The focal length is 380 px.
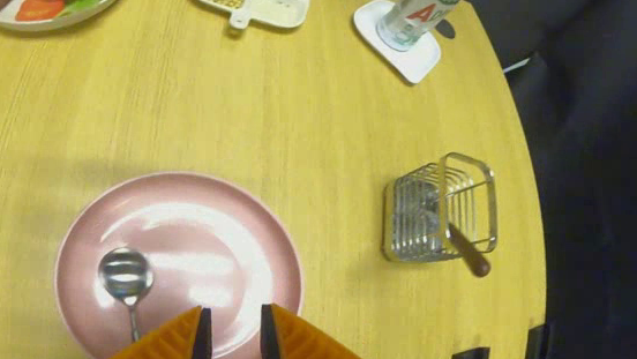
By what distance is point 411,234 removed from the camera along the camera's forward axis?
0.367m

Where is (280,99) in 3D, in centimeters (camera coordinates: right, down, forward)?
(-3.9, -9.9, 40.1)

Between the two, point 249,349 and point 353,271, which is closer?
point 249,349

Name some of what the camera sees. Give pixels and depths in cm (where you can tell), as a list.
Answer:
- pink plate (233,225): 31.5 cm
- wire cutlery holder (439,209)
- counter (14,139): 25.6 cm
- fork (464,248): 27.8 cm

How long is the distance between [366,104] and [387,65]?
10.0 centimetres

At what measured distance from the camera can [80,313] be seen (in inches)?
8.93

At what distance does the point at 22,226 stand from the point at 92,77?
0.593 ft

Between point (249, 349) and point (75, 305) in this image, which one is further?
point (249, 349)

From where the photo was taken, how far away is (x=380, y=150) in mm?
438

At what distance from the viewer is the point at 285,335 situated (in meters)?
0.122

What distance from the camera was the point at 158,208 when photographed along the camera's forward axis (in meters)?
0.289

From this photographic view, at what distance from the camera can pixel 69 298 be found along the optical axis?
0.225 meters

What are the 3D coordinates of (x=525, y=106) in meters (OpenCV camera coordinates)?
(0.535, -0.198, 0.844)

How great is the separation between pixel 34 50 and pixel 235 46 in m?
0.229

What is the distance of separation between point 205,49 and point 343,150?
0.200 meters

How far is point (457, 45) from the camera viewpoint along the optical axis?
0.623m

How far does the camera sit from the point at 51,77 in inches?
11.45

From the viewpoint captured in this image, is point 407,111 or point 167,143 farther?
point 407,111
